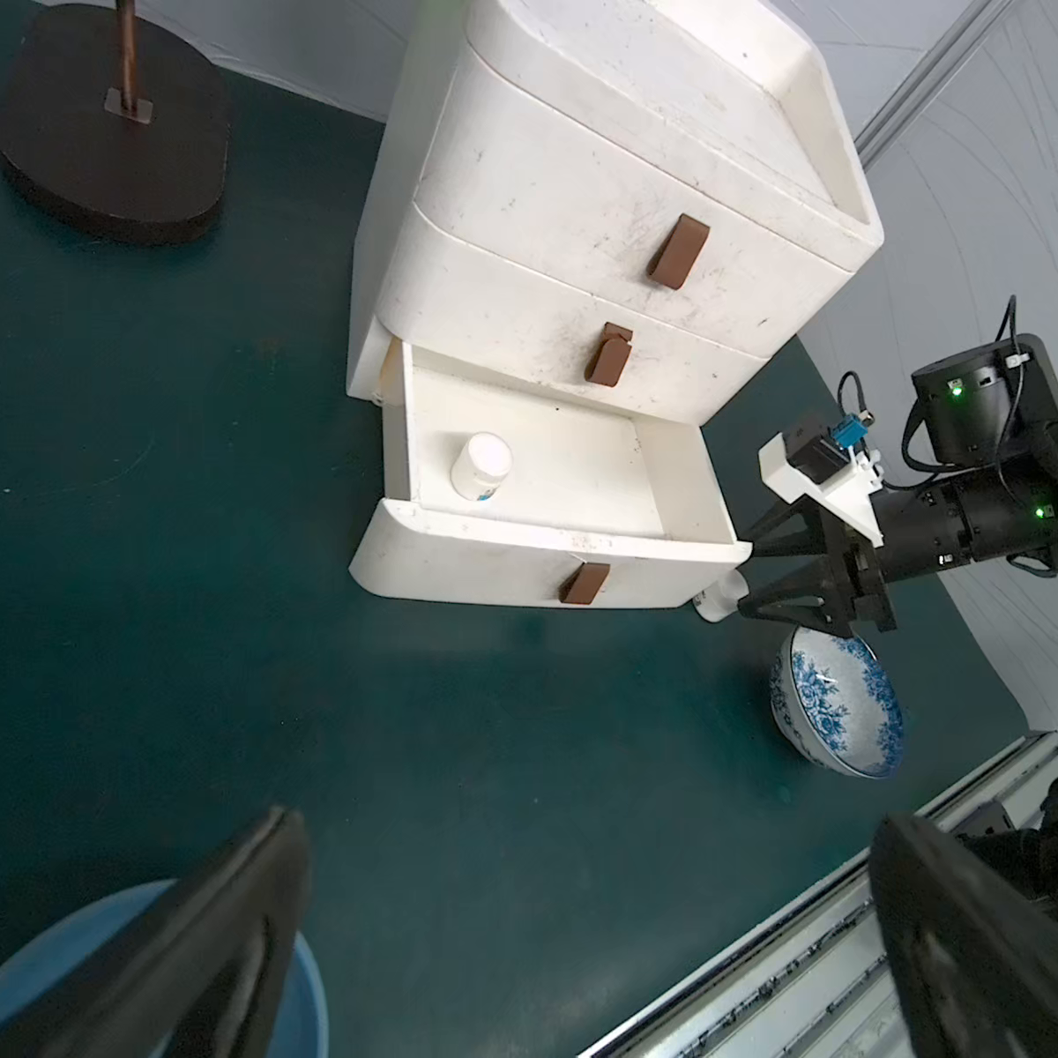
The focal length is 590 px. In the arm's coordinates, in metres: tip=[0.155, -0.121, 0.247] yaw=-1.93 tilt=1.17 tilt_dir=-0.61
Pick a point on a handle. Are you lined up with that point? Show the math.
Handle: at (673, 262)
Where the gripper would land, going straight down: (319, 931)
Gap right in the image: about 0.080 m
Gap up in the image: about 0.282 m
Image right, in the arm's axes = (cos(yaw), sin(yaw)) = (cos(-1.93), sin(-1.93)) = (-0.352, -0.936)
Image up, in the arm's axes = (-sin(yaw), cos(yaw)) = (0.936, -0.352)
Move = gap right * image right + gap up * image up = 0.080 * (-0.352, -0.936) + 0.282 * (0.936, -0.352) = (0.236, -0.174) m
Target = tip + move = (0.155, -0.121) + (0.236, -0.174) = (0.391, -0.295) m
Distance to move = sqrt(0.236^2 + (-0.174)^2) = 0.293 m
Lined up (within 0.02 m)? 0.293 >= 0.02, so no
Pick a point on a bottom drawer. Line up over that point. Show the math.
Bottom drawer: at (608, 494)
Where the gripper would land, going straight down: (319, 931)
Gap right in the image: about 0.153 m
Gap up in the image: about 0.286 m
Image right, in the arm's axes = (cos(yaw), sin(yaw)) = (cos(-1.93), sin(-1.93)) = (-0.352, -0.936)
Image up, in the arm's axes = (-sin(yaw), cos(yaw)) = (0.936, -0.352)
Move = gap right * image right + gap up * image up = 0.153 * (-0.352, -0.936) + 0.286 * (0.936, -0.352) = (0.214, -0.244) m
Target = tip + move = (0.155, -0.121) + (0.214, -0.244) = (0.369, -0.365) m
Distance to move = sqrt(0.214^2 + (-0.244)^2) = 0.325 m
Lined up already (within 0.02 m)? 0.325 >= 0.02, so no
